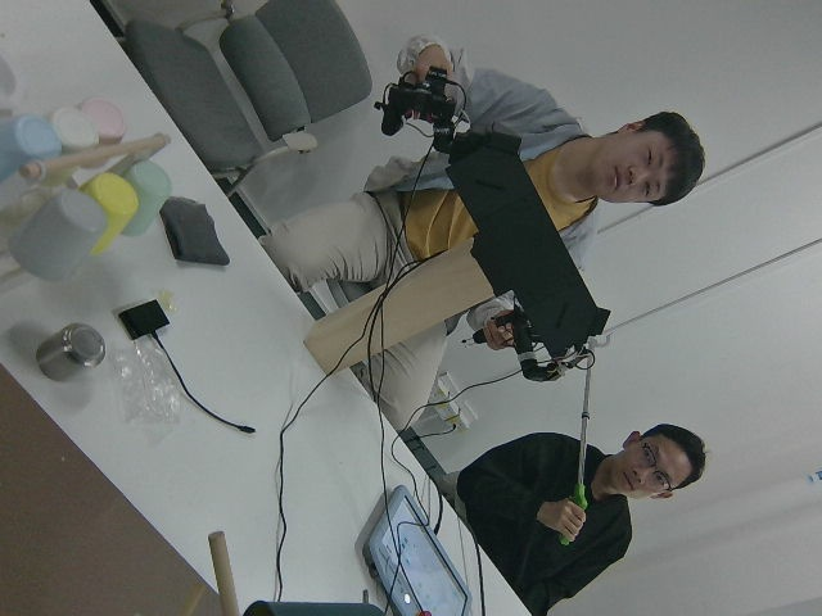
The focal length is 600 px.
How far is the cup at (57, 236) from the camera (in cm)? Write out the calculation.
True size ≈ 10.2 cm
Edge pixels: (25, 269), (94, 200)
Size in pixels = √((94 − 25)² + (269 − 200)²) = 98 px
Depth = focal length × true size / size in pixels = 600 × 10.2 / 98 = 62.4 cm
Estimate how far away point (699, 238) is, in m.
2.337
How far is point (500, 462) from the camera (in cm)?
180.4
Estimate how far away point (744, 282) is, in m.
2.379
